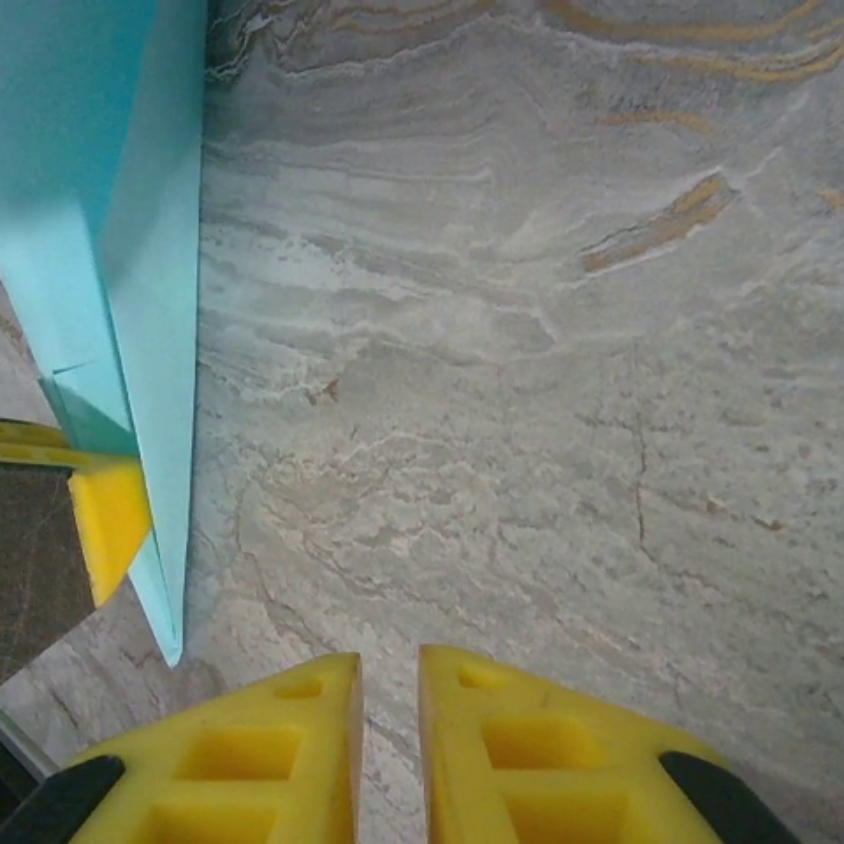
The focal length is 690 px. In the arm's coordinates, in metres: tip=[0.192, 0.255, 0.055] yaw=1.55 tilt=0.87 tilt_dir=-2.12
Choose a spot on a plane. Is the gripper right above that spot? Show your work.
Plane: at (48, 106)
Where the gripper would land: (552, 612)
Offset right in the picture: about -0.096 m
Offset up in the picture: about 0.104 m
Picture right, in the arm's axes = (cos(yaw), sin(yaw)) = (cos(1.55), sin(1.55)) = (0.021, 1.000)
Picture up, in the arm's axes = (-sin(yaw), cos(yaw)) = (-1.000, 0.021)
Move = offset right * picture right + offset up * picture up = -0.096 * (0.021, 1.000) + 0.104 * (-1.000, 0.021) = (-0.106, -0.094) m
Goal = tip + move = (0.192, 0.255) + (-0.106, -0.094) = (0.086, 0.161) m
Distance to move = sqrt((-0.106)^2 + (-0.094)^2) = 0.142 m
Lined up (within 0.02 m)? 0.142 >= 0.02, so no
